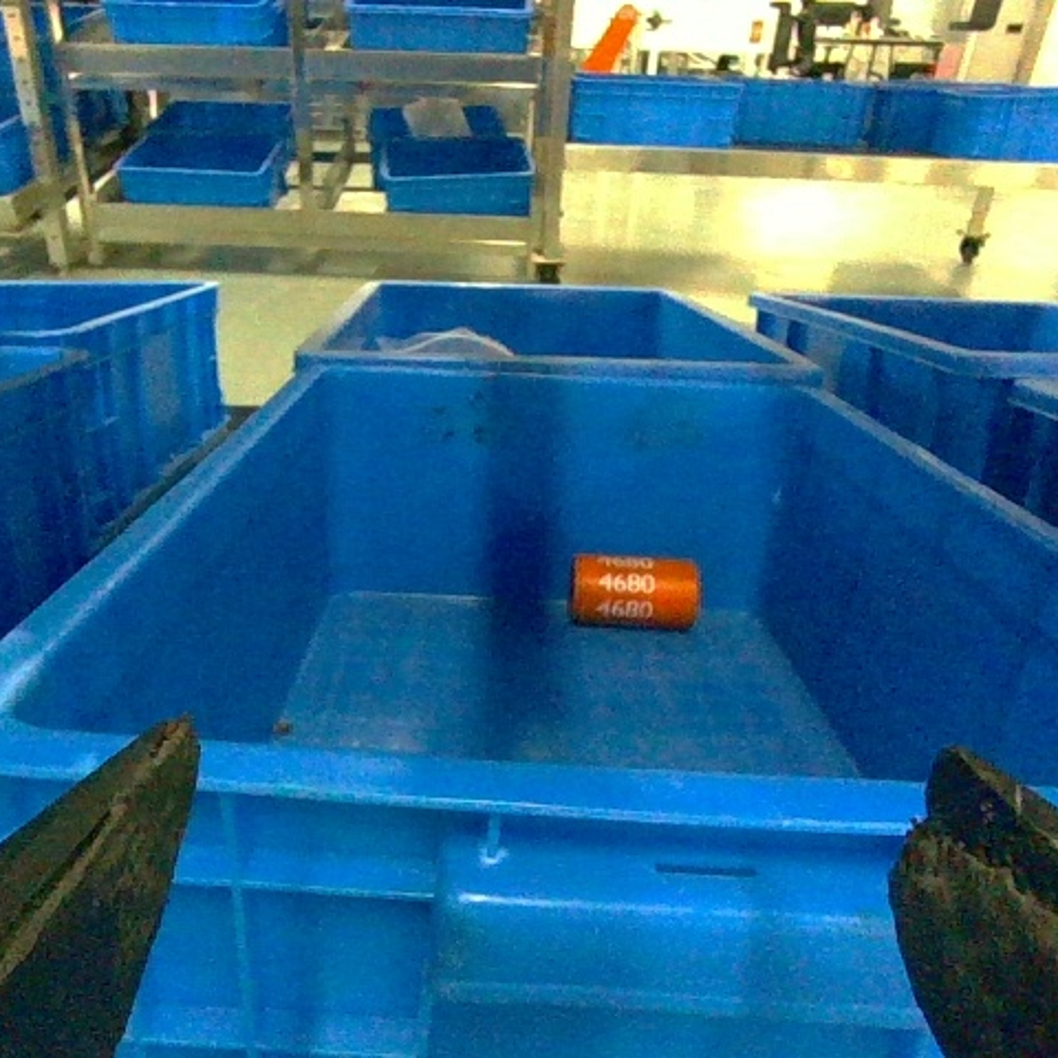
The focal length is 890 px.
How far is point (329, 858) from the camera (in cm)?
17.8
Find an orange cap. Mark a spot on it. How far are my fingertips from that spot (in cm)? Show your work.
Where the fingertips would meet: pixel (525, 750), depth ≈ 10.1 cm
Orange cap: pixel (633, 587), depth ≈ 56.1 cm
Forward = object depth − fingertip depth = 56.1 − 10.1 = 46.0 cm
Right of the fingertips ≈ 10.9 cm
Down from the fingertips ≈ 0.1 cm
Total distance = √(forward² + right² + down²) = √(46.0² + 10.9² + 0.1²) = 47.3 cm
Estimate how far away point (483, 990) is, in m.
0.176
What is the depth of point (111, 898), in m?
0.082
